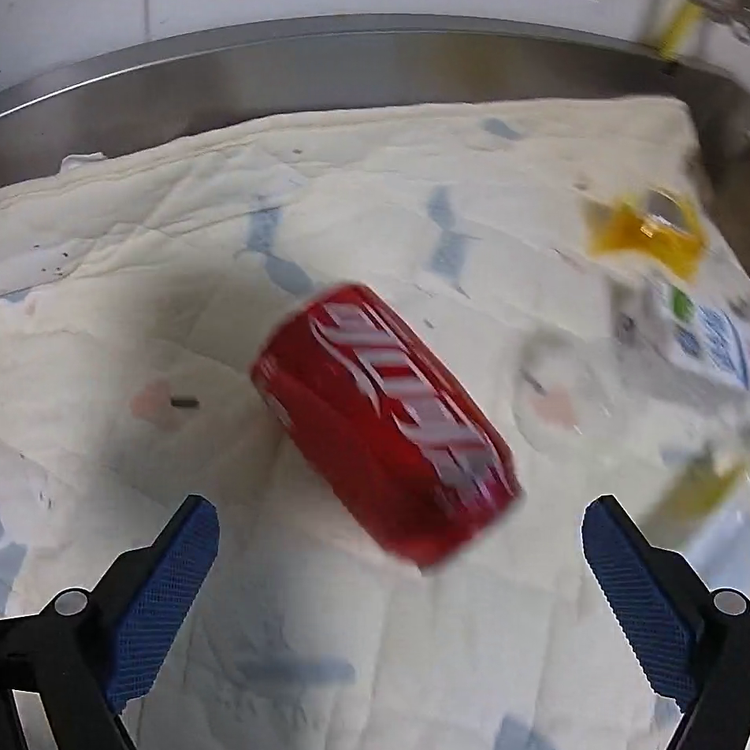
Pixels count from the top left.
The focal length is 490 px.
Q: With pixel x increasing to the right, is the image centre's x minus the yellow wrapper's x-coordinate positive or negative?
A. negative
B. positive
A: A. negative
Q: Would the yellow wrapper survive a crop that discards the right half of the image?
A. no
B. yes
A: A. no
